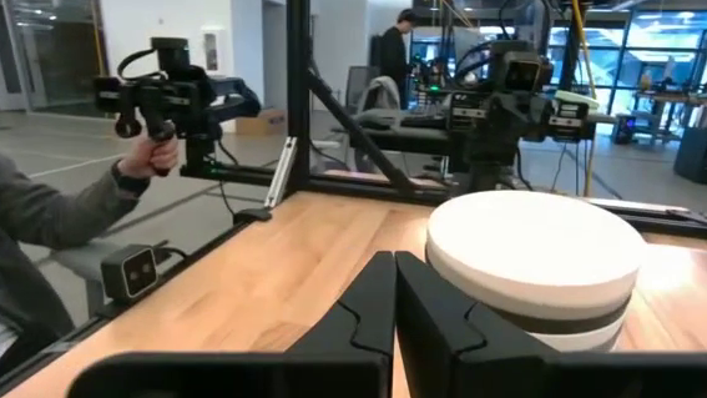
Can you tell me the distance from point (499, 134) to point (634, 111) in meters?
5.51

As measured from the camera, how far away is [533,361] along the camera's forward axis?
0.04m

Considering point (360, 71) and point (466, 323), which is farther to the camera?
point (360, 71)

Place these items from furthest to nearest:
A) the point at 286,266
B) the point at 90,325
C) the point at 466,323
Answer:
the point at 286,266
the point at 90,325
the point at 466,323

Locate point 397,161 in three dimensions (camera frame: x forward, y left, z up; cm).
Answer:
(123.1, -13.4, 11.4)

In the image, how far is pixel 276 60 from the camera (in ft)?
18.55

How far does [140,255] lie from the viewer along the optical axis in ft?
1.40

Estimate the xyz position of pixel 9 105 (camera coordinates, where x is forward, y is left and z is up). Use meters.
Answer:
(4.921, 4.172, 1.134)

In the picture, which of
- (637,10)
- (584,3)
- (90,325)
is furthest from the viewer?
(637,10)

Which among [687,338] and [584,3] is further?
[584,3]

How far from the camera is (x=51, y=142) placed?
454.8 cm

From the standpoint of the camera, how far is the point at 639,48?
4696 millimetres

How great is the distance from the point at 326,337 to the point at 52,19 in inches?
250.30

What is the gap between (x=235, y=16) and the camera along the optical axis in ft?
16.50

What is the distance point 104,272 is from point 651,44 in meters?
6.00

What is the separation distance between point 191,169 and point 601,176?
4308mm

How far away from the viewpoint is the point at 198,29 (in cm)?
499.7

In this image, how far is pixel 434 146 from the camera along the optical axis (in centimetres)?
119.4

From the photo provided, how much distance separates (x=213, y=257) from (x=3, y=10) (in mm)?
6141

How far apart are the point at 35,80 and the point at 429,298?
6.47m

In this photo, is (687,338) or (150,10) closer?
(687,338)

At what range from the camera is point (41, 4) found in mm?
4787

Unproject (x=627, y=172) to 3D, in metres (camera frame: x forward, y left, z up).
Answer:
(4.240, -2.939, 0.279)
